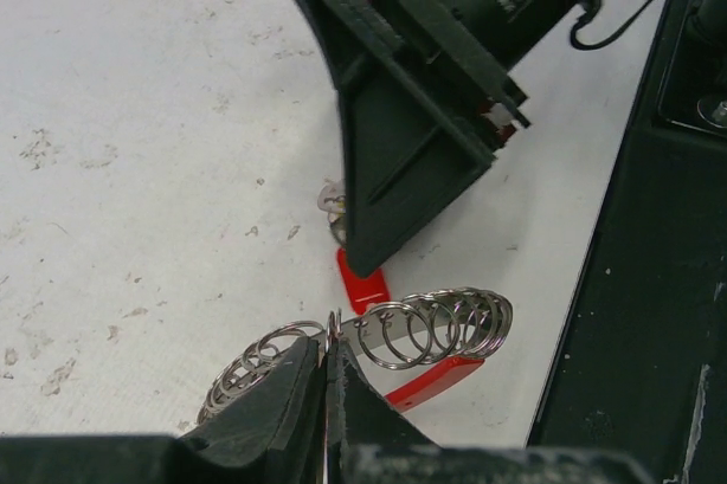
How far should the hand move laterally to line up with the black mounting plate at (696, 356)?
Looks like 7.1 inches to the right.
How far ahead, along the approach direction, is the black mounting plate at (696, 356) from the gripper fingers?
Still 2.1 inches.
